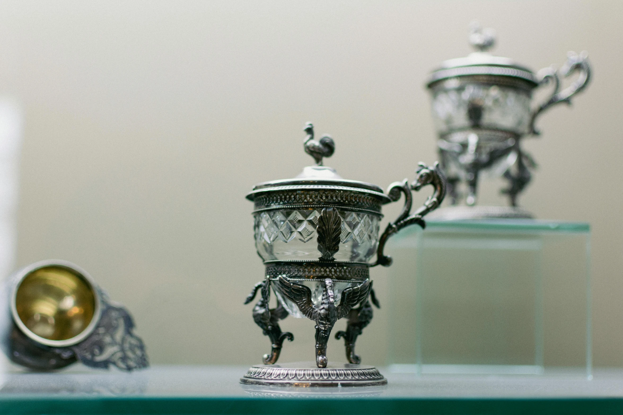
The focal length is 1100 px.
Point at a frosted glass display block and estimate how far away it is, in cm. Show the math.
Position in the image: (491, 297)
Opposite edges: (390, 303), (588, 290)
Size in the image = √((588 − 390)² + (303 − 290)²) = 198 px
Actual size ≈ 13.3 cm
Distance from the camera = focal length × actual size / size in the image = 1100 × 13.3 / 198 = 73.9 cm
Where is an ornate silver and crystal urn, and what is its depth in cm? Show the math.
Position in the image: (325, 261)
Opposite edges: (293, 384), (333, 140)
Size in the image = √((333 − 293)² + (384 − 140)²) = 247 px
Actual size ≈ 12.7 cm
Distance from the camera = focal length × actual size / size in the image = 1100 × 12.7 / 247 = 56.6 cm
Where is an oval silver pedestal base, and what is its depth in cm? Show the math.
Position in the image: (313, 375)
Opposite edges: (245, 375), (385, 379)
Size in the image = √((385 − 245)² + (379 − 375)²) = 140 px
Actual size ≈ 7.0 cm
Distance from the camera = focal length × actual size / size in the image = 1100 × 7.0 / 140 = 55.0 cm
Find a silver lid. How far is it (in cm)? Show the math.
Position in the image: (318, 173)
Opposite edges: (253, 186), (382, 188)
Size in the image = √((382 − 253)² + (188 − 186)²) = 129 px
Actual size ≈ 6.6 cm
Distance from the camera = focal length × actual size / size in the image = 1100 × 6.6 / 129 = 56.3 cm
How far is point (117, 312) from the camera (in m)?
0.68
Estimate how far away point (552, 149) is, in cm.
81.8
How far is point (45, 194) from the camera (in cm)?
75.9
